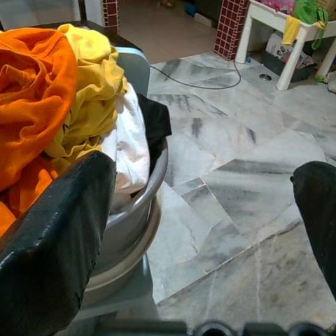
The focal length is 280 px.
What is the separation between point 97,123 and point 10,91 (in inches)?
4.05

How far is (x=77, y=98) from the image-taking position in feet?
1.037

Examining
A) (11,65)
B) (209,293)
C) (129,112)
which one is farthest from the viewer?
(209,293)

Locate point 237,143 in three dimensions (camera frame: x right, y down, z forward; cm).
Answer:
(33.2, -11.8, 132.5)

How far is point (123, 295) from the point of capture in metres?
0.570

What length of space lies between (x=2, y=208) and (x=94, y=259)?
21.6cm

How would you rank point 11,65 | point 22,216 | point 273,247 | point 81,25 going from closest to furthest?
point 22,216
point 11,65
point 273,247
point 81,25

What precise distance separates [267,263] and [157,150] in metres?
0.714

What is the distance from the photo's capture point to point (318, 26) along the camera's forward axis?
4.824ft

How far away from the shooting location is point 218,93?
1611 mm

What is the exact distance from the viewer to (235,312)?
2.699ft

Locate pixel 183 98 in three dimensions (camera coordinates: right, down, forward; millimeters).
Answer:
(89, -381, 1545)

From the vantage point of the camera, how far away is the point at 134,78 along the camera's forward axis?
0.553m

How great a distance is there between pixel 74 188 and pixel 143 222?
1.313 ft

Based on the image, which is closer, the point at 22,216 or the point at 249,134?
the point at 22,216

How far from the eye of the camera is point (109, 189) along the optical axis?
0.319 ft

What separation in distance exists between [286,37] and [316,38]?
6.71 inches

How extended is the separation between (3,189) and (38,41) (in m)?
0.178

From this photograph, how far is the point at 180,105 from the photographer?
1.503 m

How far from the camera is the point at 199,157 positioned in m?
1.243

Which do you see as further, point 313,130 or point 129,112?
point 313,130

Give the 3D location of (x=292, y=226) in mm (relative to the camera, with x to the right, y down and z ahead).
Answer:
(470, 222, 1029)

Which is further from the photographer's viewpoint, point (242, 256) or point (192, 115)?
point (192, 115)
